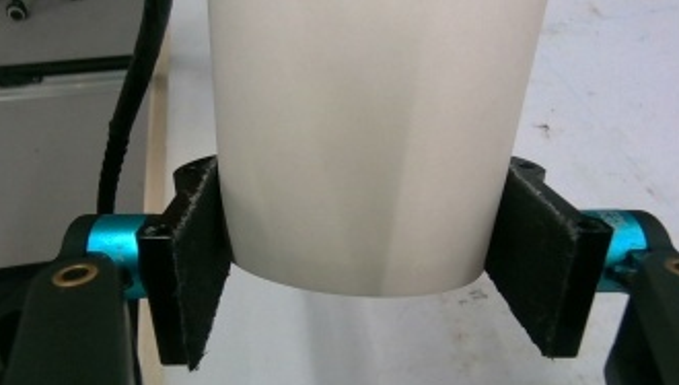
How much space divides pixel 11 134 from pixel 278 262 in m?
1.509

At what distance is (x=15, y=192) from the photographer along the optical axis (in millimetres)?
1121

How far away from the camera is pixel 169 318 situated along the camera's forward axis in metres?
0.076

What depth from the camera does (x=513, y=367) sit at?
211 mm

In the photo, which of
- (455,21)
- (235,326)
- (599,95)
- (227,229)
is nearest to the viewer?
(455,21)

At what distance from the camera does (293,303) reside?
0.230 metres

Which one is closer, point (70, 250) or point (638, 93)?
point (70, 250)

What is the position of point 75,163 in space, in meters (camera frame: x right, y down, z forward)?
(-0.722, -0.079, 1.186)

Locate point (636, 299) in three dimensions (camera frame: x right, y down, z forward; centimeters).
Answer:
(4.6, 1.7, 7.1)

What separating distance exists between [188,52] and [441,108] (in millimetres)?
346

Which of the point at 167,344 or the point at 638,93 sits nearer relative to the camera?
the point at 167,344

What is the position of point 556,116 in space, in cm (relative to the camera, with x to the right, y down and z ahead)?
(15.4, -5.4, 32.6)

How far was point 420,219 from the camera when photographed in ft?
0.266

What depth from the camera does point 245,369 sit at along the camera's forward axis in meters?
0.207

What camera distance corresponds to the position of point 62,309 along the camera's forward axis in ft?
0.196

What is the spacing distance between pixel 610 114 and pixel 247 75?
12.87 inches

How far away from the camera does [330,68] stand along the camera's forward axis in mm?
73

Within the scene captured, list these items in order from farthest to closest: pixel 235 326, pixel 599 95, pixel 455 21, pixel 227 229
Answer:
pixel 599 95 → pixel 235 326 → pixel 227 229 → pixel 455 21

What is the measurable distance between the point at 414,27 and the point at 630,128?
12.33 inches

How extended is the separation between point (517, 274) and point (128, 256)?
76mm

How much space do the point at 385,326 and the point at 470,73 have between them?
0.171m

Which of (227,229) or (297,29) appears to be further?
(227,229)

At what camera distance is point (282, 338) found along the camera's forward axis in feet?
0.713
